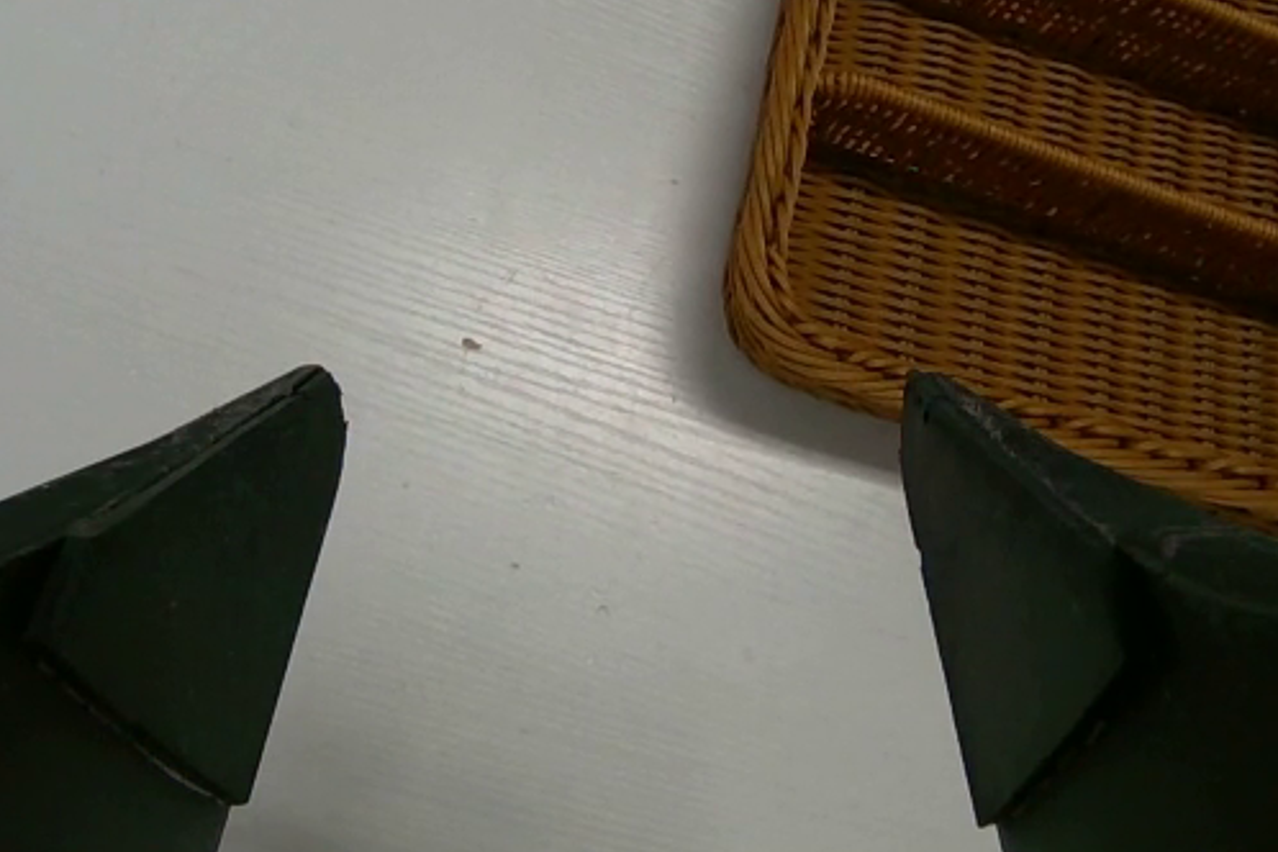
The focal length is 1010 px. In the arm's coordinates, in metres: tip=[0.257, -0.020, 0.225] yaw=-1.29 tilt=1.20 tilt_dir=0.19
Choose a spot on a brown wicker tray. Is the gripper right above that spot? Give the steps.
Brown wicker tray: at (1222, 224)
Going straight down, the gripper lands at: (500, 505)
Offset right in the picture ≈ 0.256 m
Offset up in the picture ≈ 0.102 m
Picture right, in the arm's axes = (cos(yaw), sin(yaw)) = (cos(-1.29), sin(-1.29)) = (0.277, -0.961)
Picture up, in the arm's axes = (-sin(yaw), cos(yaw)) = (0.961, 0.277)
Move = offset right × picture right + offset up × picture up = 0.256 × (0.277, -0.961) + 0.102 × (0.961, 0.277) = (0.169, -0.218) m
New position = tip + move = (0.257, -0.020) + (0.169, -0.218) = (0.426, -0.238) m
Distance to move = √(0.169² + (-0.218)²) = 0.276 m
Lined up (within 0.02 m)? 0.276 ≥ 0.02, so no
